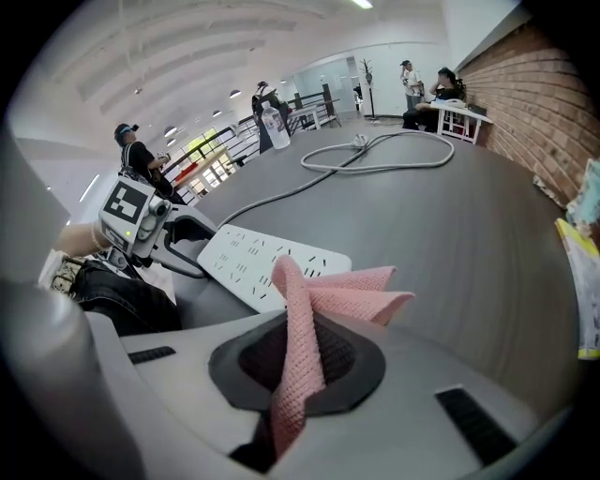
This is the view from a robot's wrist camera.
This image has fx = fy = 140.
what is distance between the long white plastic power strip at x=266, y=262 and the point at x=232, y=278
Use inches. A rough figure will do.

About 2 inches.

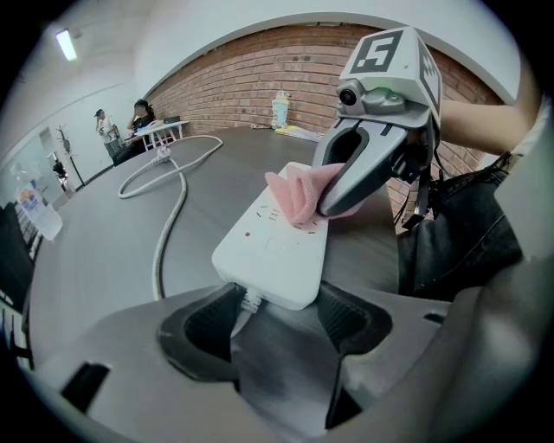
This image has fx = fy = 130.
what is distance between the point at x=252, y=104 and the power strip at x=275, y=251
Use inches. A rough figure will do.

About 45 inches.

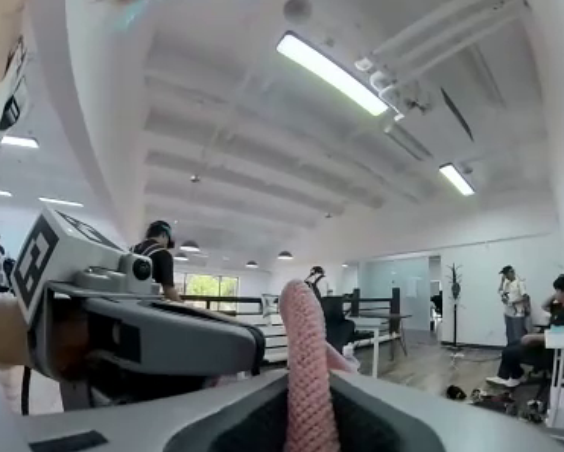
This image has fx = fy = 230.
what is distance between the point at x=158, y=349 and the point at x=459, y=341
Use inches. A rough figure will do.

About 220 inches.

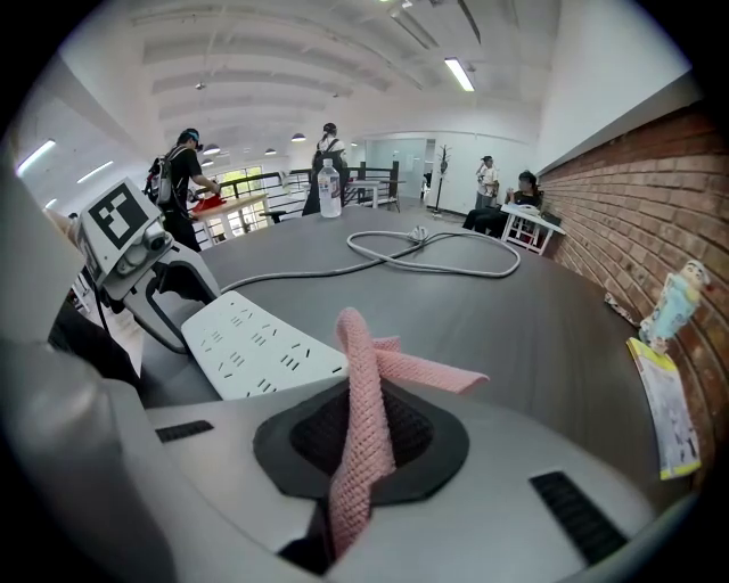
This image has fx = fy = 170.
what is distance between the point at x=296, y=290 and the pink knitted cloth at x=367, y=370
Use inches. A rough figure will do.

About 7 inches.

